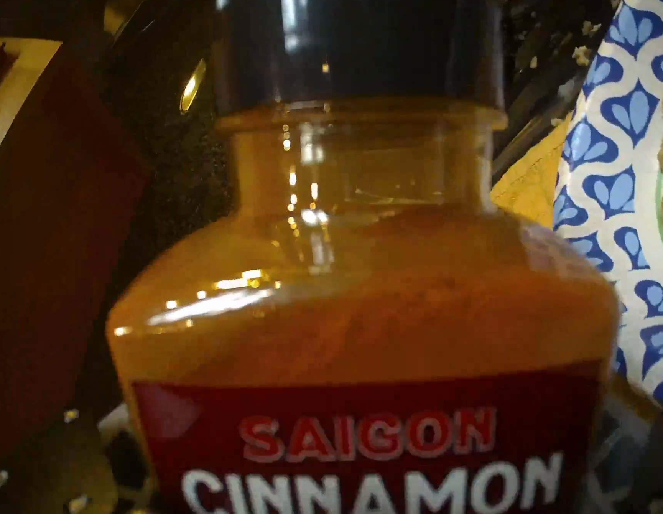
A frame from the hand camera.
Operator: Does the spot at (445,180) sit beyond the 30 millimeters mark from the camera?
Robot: Yes
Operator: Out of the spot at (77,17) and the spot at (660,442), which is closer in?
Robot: The spot at (660,442)
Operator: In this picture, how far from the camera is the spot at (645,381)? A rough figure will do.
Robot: 90 millimeters
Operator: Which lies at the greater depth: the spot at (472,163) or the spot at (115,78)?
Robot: The spot at (115,78)
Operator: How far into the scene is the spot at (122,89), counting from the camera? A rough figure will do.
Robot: 634 millimeters
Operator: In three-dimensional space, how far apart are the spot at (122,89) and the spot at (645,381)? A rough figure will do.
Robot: 787 millimeters
